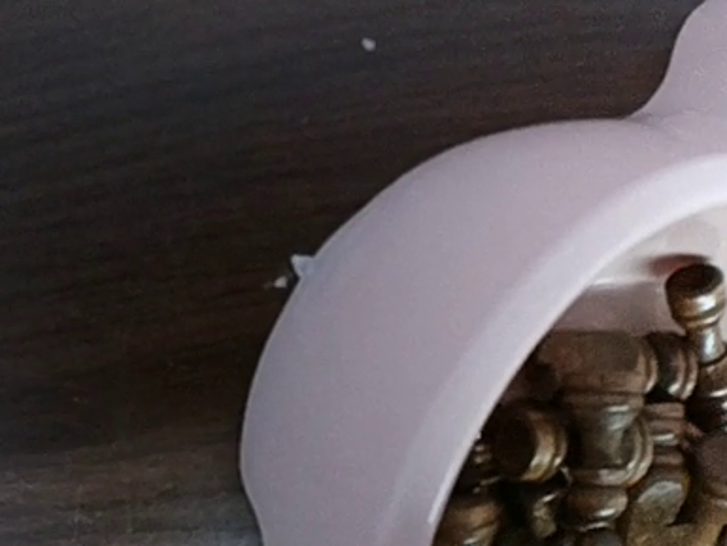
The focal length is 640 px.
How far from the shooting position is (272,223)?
0.123 m

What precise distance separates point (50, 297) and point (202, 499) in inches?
2.02

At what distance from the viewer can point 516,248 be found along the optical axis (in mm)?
85

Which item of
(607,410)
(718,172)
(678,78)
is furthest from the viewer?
(678,78)

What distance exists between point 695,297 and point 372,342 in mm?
73

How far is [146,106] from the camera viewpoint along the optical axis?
0.117 m

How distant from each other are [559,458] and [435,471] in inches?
1.67

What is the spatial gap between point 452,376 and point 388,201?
50 millimetres

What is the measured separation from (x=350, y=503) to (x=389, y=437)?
11mm

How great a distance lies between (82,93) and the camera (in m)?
0.114

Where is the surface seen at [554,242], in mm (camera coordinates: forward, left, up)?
(82, -25, 4)

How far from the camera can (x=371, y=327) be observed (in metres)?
0.096

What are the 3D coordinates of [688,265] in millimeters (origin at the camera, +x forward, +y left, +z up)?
(125, -70, 2)

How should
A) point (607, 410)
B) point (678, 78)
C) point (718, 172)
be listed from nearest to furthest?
point (718, 172), point (607, 410), point (678, 78)

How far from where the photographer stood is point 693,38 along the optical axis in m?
0.136

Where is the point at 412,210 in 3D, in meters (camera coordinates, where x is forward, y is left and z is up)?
(0.109, -0.008, 0.011)

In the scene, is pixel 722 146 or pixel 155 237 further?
pixel 155 237

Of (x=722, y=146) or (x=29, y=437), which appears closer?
(x=722, y=146)

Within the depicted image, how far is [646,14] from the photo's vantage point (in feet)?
0.466

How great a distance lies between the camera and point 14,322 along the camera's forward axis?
0.367 ft

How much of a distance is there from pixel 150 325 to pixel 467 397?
68 mm

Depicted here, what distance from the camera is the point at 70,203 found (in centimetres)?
11.4

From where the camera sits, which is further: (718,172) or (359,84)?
(359,84)
